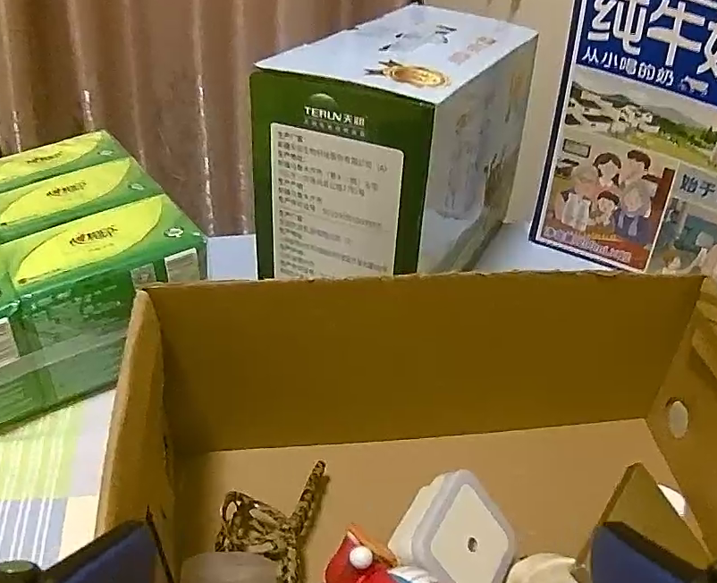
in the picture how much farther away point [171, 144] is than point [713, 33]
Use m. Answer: 0.906 m, approximately.
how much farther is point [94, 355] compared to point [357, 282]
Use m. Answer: My estimate is 0.073 m.
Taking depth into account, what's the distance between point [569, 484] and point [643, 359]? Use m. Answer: 0.095 m
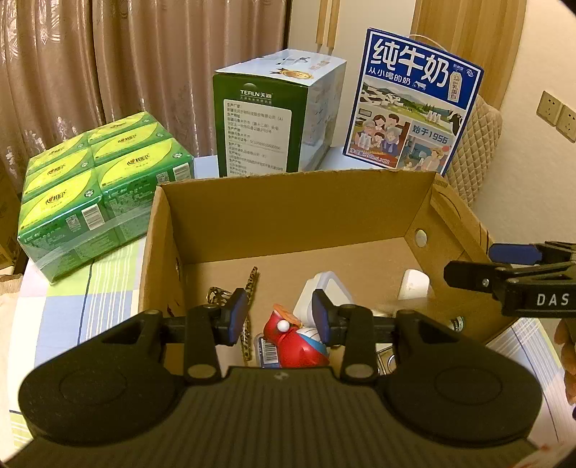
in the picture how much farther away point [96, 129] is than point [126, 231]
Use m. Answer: 0.067 m, approximately.
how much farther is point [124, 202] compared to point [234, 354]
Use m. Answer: My estimate is 0.043 m.
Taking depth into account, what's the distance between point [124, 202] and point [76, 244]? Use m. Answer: 0.087 m
